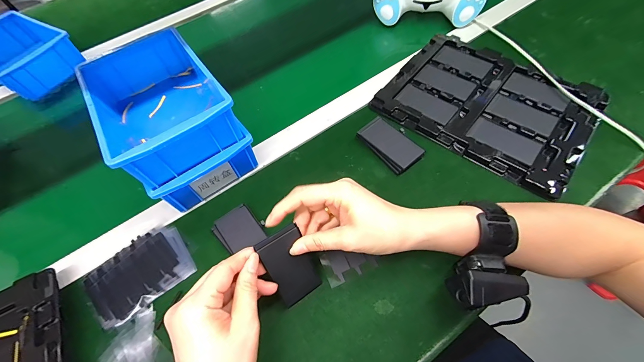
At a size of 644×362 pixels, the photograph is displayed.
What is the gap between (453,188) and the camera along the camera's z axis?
14.37 inches

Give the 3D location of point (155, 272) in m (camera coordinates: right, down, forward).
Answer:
(-0.194, 0.107, 0.328)

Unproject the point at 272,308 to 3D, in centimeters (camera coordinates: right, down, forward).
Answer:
(-5.3, 13.6, 30.1)

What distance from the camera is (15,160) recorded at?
499 mm

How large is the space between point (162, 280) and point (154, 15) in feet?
2.12

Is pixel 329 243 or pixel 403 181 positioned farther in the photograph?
pixel 403 181

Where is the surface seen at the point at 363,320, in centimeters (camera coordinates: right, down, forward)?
(4.4, 14.6, 29.3)

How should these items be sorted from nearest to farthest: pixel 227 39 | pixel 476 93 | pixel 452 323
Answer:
pixel 452 323 < pixel 476 93 < pixel 227 39

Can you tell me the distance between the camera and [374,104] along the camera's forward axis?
44.0 cm

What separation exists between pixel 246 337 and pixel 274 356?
91 millimetres

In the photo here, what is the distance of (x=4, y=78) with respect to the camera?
46.7cm

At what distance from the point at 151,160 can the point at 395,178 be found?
0.29m

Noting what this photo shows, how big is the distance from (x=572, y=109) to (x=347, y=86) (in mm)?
418

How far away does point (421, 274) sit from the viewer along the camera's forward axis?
1.027 feet

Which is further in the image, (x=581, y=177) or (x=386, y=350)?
(x=581, y=177)

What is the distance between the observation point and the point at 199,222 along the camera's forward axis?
365mm

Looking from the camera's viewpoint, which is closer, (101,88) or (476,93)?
(101,88)

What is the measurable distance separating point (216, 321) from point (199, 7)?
0.71 metres

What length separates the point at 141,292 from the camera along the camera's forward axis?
31.6 cm

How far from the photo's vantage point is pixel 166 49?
39.7 centimetres

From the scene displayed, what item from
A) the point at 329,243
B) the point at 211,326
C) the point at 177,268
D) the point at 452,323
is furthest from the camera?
the point at 177,268

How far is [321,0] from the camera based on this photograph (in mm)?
577

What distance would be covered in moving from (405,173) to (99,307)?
0.40 metres
